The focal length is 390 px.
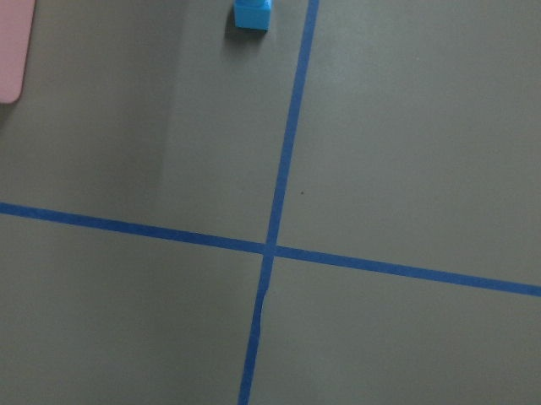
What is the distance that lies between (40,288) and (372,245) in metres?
0.30

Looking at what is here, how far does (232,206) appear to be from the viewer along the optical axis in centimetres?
35.8

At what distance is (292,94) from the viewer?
0.36m

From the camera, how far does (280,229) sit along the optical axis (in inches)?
14.16

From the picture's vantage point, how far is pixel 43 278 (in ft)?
1.14

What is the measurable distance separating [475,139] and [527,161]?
5.5 cm

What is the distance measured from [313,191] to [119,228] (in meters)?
0.18

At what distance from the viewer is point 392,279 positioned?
36.5cm

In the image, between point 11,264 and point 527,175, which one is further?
point 527,175

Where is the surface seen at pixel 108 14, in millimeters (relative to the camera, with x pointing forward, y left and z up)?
(355, 148, 170)

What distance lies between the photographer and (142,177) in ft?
1.16

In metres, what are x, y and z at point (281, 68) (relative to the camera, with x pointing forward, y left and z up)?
(0.363, -0.010, 0.123)

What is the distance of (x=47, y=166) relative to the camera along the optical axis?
34.9cm

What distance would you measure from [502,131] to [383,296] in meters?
0.20

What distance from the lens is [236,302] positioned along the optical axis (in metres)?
0.36

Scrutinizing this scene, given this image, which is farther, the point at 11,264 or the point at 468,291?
the point at 468,291

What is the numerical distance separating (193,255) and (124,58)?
19.0cm

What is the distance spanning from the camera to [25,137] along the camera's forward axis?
0.35 metres

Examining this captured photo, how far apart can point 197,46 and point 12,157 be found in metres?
0.19

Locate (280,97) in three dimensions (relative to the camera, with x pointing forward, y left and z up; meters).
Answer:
(0.363, -0.008, 0.097)

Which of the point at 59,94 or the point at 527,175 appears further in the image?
the point at 527,175
